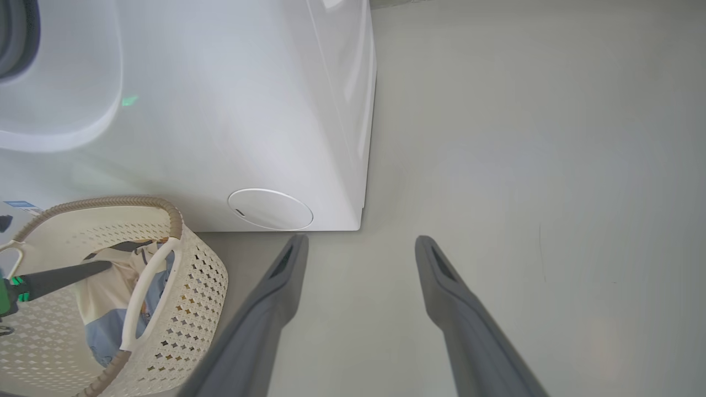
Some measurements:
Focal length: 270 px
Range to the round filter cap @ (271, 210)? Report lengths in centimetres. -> about 33.8 cm
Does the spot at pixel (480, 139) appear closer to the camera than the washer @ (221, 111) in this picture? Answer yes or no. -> no
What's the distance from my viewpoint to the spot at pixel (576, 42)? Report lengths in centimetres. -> about 52.1 cm
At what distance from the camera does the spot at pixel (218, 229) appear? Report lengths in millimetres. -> about 407 mm
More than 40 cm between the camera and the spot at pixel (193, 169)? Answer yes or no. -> no
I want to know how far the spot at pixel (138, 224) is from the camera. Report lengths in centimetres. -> about 36.6 cm
